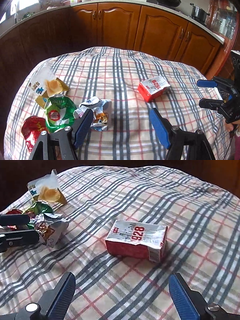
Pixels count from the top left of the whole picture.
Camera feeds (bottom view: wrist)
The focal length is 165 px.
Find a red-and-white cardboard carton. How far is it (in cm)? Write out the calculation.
Location: (137, 241)
Edges: (107, 236), (165, 244)
Apparent size = √((165 − 107)² + (244 − 236)²) = 59 px
Actual size ≈ 8.5 cm
Distance from the camera = focal length × actual size / apparent size = 165 × 8.5 / 59 = 23.8 cm
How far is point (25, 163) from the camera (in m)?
1.003
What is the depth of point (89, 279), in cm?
23.0
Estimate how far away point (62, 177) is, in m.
0.513
